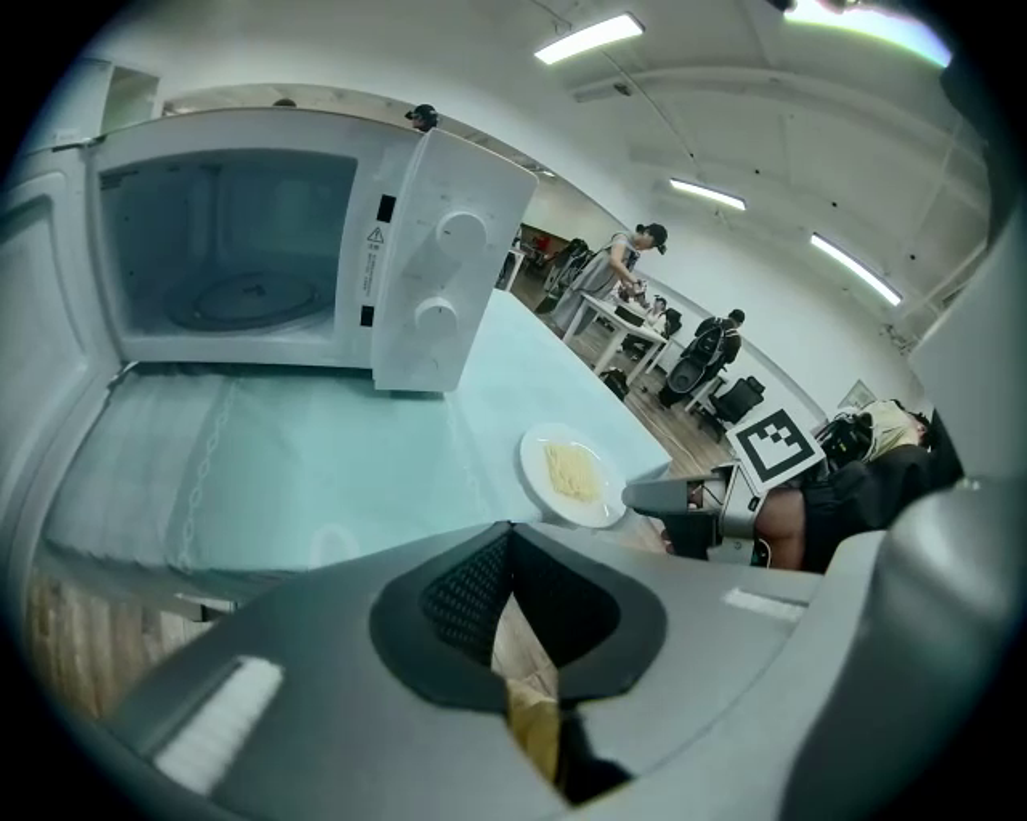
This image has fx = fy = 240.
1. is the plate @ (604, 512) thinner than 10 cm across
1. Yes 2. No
2. No
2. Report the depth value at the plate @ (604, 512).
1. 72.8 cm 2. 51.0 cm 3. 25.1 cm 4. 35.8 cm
3. 25.1 cm
